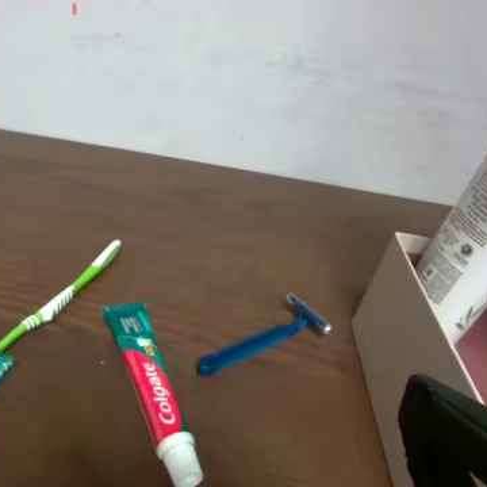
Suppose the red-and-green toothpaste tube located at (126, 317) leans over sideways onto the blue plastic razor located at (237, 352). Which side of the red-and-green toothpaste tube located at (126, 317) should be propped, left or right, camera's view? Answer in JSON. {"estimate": "right"}
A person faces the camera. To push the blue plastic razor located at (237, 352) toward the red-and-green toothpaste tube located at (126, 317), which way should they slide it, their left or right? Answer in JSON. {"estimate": "right"}
